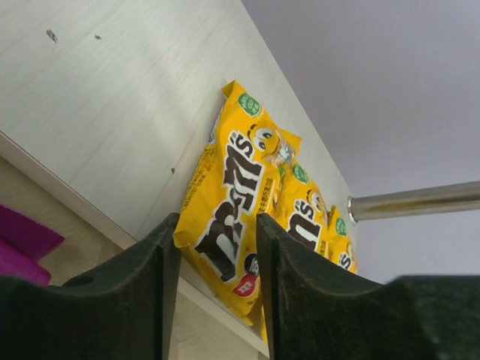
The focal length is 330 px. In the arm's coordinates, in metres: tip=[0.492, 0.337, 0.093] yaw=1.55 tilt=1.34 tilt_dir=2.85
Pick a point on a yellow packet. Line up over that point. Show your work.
Yellow packet: at (228, 196)
Where the gripper would land: (218, 218)
Offset right in the picture ≈ -0.001 m
Offset up in the picture ≈ 0.009 m
Picture right, in the arm's axes = (cos(yaw), sin(yaw)) = (cos(1.55), sin(1.55)) = (0.021, 1.000)
Picture up, in the arm's axes = (-sin(yaw), cos(yaw)) = (-1.000, 0.021)
Move = offset right × picture right + offset up × picture up = -0.001 × (0.021, 1.000) + 0.009 × (-1.000, 0.021) = (-0.009, -0.001) m
Goal = tip + move = (0.492, 0.337) + (-0.009, -0.001) = (0.483, 0.336) m
Length of the move = √((-0.009)² + (-0.001)²) = 0.009 m
Already lined up (within 0.02 m)? 0.009 < 0.02, so yes
